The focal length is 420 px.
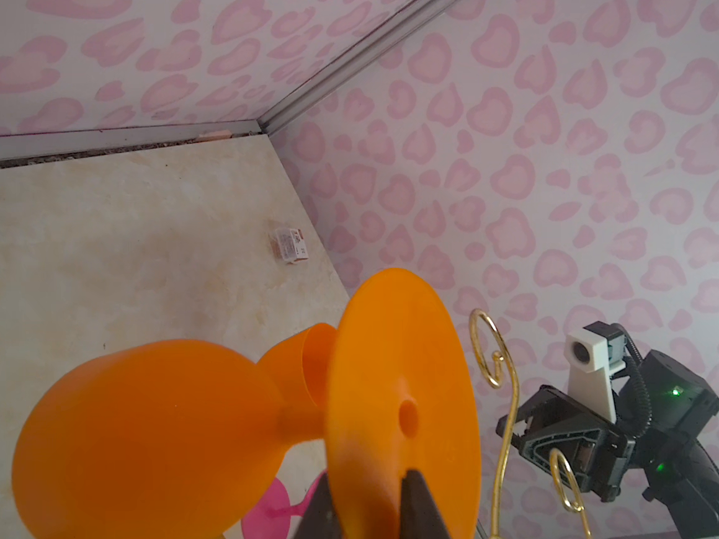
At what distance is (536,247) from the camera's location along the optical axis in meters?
0.726

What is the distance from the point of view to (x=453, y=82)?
0.678 meters

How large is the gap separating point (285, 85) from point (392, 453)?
685 mm

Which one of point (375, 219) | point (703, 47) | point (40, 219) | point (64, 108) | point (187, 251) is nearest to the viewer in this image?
point (40, 219)

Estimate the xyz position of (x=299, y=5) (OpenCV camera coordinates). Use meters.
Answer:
(-0.068, -0.283, 0.471)

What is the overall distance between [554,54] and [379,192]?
352 mm

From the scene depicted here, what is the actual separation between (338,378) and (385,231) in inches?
28.60

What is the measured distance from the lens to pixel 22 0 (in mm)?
274

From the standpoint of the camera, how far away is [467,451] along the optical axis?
129 mm

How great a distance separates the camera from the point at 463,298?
80.0cm

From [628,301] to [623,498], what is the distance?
38.5cm

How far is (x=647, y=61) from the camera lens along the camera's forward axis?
58.7 centimetres

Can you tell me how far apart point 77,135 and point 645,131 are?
758 mm

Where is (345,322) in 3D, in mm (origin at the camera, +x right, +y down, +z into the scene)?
(-3, 11, 93)

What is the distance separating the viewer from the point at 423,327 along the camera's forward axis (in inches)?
4.83

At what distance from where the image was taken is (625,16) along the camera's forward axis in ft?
1.893

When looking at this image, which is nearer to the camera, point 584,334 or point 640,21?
point 584,334

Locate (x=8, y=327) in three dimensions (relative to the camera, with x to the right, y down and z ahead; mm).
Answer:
(-276, 43, 336)

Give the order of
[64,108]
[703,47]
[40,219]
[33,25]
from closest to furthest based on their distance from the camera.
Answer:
1. [33,25]
2. [40,219]
3. [64,108]
4. [703,47]

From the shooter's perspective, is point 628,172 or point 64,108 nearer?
point 64,108

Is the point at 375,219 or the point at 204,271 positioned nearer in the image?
the point at 204,271

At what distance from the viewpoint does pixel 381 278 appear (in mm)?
107

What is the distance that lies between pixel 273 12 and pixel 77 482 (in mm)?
455
